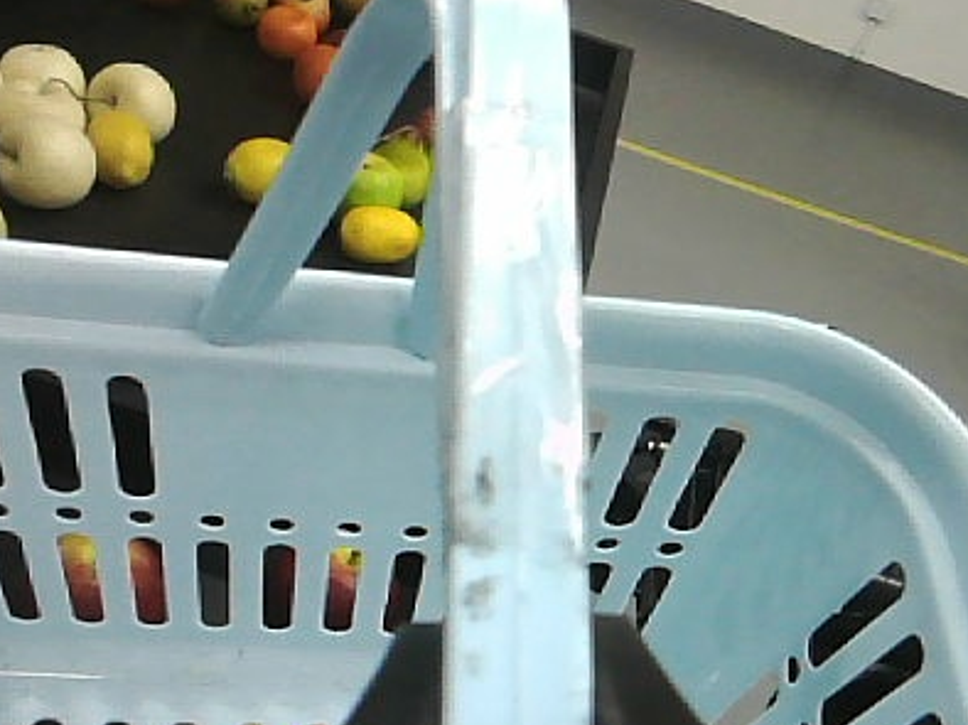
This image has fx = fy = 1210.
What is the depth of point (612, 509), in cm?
37.2
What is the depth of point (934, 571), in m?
0.248
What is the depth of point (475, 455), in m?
0.108
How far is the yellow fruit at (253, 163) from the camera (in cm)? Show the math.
Physical span ≈ 5.8 cm
Edge pixels: (238, 194), (266, 139)
Span in pixels = √((266 − 238)² + (194 − 139)²) = 62 px
Distance = focal length × physical span / span in pixels = 1210 × 5.8 / 62 = 113.2 cm
